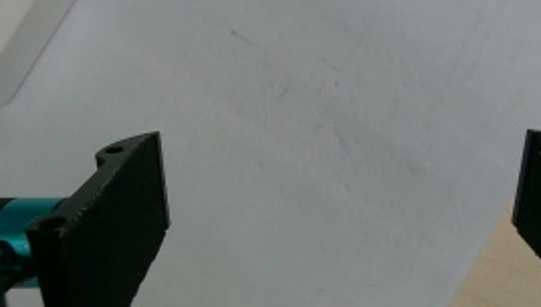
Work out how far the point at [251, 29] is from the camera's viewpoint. 245mm.
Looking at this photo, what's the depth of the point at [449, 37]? 241mm.
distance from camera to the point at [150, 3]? 247mm.
